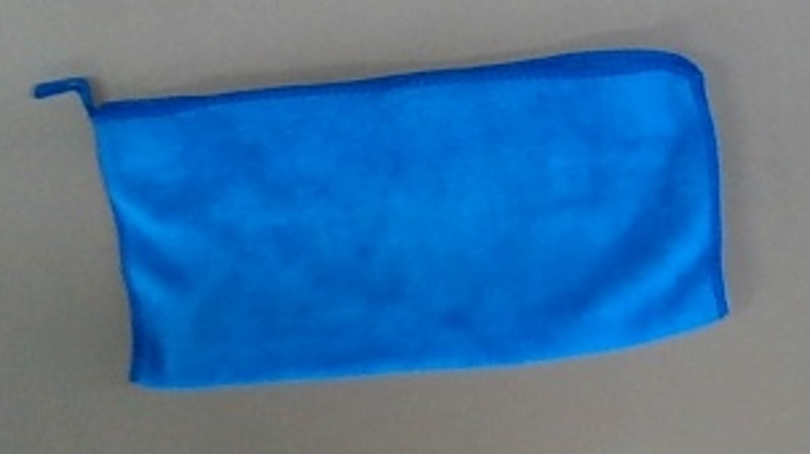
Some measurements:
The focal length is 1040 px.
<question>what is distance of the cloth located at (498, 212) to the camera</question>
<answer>I'd say 50.2 cm.</answer>
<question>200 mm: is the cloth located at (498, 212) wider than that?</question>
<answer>no</answer>
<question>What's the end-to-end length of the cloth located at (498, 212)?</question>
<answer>It measures roughly 29.1 cm.</answer>
